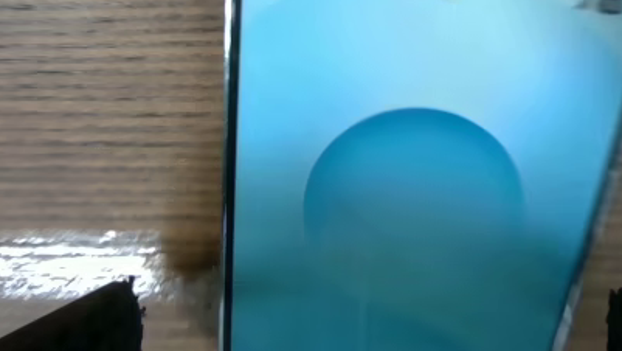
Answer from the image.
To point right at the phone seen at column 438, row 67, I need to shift 1.0 cm right and 4.5 cm up.
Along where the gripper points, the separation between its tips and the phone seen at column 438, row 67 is 1.0 cm.
